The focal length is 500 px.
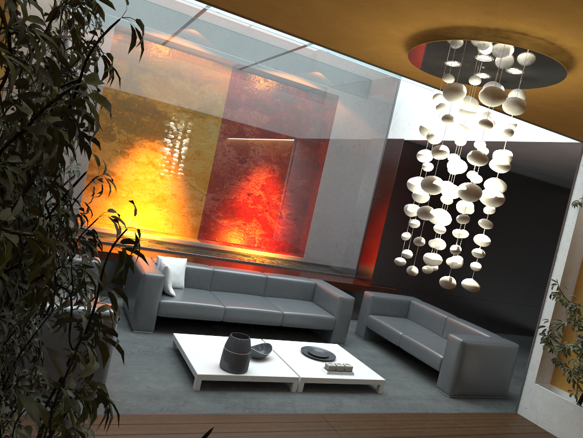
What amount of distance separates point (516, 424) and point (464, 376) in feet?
2.17

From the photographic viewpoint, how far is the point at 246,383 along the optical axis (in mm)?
4734

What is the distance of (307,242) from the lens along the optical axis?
8151mm

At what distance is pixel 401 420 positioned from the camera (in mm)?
4648

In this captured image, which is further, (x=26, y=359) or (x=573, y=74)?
(x=26, y=359)

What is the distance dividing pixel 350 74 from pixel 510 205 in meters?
3.92

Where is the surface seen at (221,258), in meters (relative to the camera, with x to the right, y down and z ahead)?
(-1.05, 0.59, 7.57)

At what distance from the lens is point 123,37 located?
6.56 metres

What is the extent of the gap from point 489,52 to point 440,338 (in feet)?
14.4

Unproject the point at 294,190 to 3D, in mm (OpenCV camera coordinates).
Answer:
(49, -451, 7921)

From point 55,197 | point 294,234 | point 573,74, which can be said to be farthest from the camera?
point 294,234

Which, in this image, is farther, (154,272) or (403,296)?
(403,296)

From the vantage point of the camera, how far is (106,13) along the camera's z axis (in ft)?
21.1

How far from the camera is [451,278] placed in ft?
10.3

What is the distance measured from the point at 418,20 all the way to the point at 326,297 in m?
4.39

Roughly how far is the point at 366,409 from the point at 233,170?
13.1 ft

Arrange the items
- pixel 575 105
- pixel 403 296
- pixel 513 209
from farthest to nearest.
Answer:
1. pixel 513 209
2. pixel 403 296
3. pixel 575 105

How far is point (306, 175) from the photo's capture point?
26.1ft

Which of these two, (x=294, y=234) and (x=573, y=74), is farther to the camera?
(x=294, y=234)

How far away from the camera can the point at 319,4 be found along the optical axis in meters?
3.07

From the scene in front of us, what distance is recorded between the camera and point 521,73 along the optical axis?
330 cm

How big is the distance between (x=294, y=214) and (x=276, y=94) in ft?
6.09

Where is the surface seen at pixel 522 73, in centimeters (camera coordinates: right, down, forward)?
(146, -92, 319)
